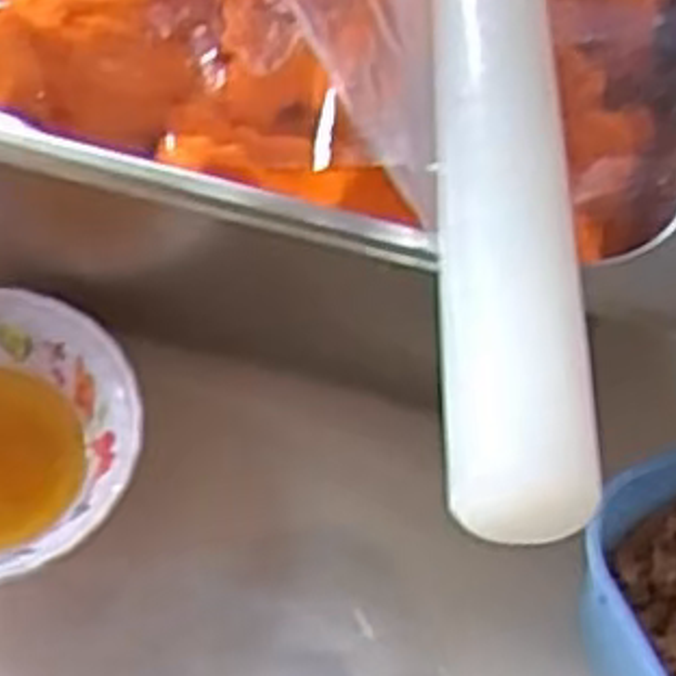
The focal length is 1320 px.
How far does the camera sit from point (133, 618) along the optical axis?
0.471 metres

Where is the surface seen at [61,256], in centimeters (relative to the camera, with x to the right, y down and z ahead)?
(-11.0, -3.2, 52.3)

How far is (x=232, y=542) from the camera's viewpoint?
1.634 feet

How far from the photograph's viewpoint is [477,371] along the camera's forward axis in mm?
359

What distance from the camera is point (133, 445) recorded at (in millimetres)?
489

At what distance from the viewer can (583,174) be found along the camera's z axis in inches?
16.93

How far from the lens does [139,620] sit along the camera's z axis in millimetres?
471

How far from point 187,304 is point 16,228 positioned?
73 mm

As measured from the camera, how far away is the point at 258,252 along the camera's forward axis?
507 millimetres

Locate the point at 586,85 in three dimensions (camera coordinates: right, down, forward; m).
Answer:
(0.088, -0.090, 0.467)

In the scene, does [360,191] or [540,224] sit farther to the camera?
[360,191]

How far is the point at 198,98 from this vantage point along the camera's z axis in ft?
1.512

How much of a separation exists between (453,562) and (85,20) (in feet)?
0.809

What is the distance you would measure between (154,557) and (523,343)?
0.603ft

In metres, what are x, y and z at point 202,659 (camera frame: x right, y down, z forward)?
(-0.048, 0.114, 0.470)

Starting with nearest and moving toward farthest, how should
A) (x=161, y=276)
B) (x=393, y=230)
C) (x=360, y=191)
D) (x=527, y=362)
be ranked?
(x=527, y=362), (x=393, y=230), (x=360, y=191), (x=161, y=276)

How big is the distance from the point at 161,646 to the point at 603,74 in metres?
0.259

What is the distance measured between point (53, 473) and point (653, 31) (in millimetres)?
286

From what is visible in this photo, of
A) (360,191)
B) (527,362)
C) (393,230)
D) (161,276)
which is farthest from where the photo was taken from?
(161,276)

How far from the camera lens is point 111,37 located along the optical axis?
463mm

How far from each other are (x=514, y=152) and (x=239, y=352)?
0.186 metres

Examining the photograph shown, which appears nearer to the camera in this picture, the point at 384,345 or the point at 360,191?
the point at 360,191

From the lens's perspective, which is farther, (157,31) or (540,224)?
(157,31)
